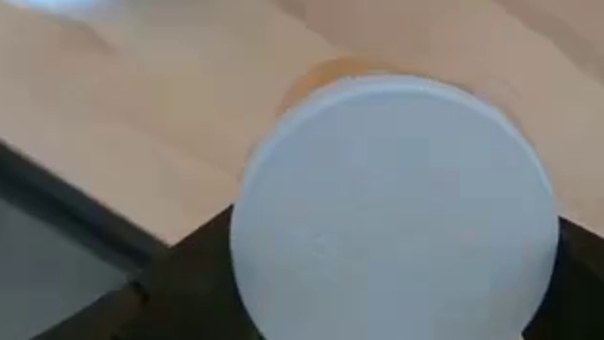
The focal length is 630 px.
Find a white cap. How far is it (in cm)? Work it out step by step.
Location: (393, 239)
Edge pixels: (239, 194), (549, 278)
Size in pixels = sqrt((549 - 239)^2 + (278 - 194)^2) = 321 px
Physical size: about 4.5 cm
Distance from the camera = focal length * physical size / size in pixels = 630 * 4.5 / 321 = 8.8 cm
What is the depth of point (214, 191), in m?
0.24
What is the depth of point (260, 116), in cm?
23.4
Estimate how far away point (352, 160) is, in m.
0.08
